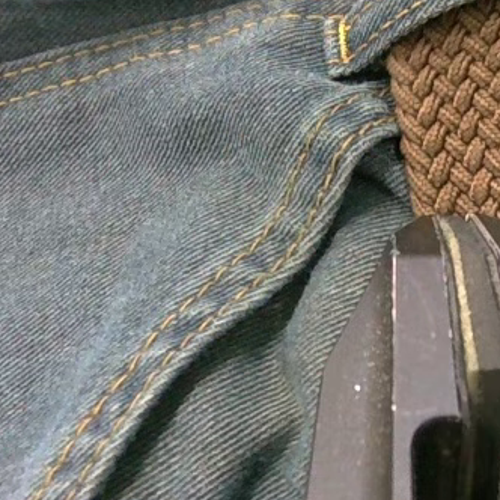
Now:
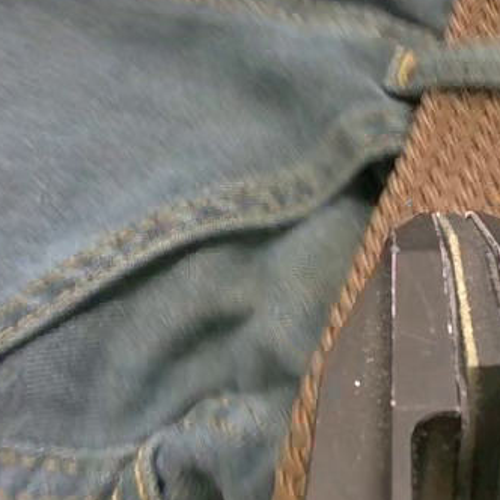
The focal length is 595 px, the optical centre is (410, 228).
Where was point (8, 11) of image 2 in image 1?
out of view
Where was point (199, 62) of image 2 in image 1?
[104, 155]
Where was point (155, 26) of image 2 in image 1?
[37, 137]
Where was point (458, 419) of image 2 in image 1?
on the gripper
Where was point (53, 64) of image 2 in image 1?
out of view
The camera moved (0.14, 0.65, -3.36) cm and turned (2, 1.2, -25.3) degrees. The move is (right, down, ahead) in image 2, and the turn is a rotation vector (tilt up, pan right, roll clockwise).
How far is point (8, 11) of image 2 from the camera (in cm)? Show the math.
Match in image 1: out of view, so can't triangulate
Depth by eye ~ 16.5 cm
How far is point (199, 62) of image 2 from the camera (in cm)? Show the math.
Match in image 1: (104, 155)
Lens distortion: small
Corrected for the turn = (104, 155) rotated by (-2, -1.2, 25.3) degrees = (147, 48)
Parallax in x = 147 - 199 = -52 px
Pixels from centre = 147 - 410 = -263 px
Depth = (focal length * move right - pixels from centre * move ahead) / parallax = (595 * 0.14 - (-263) * (-3.36)) / (-52) = (83.3 - 883.68) / (-52) = -800.38 / (-52) = 15.4 cm
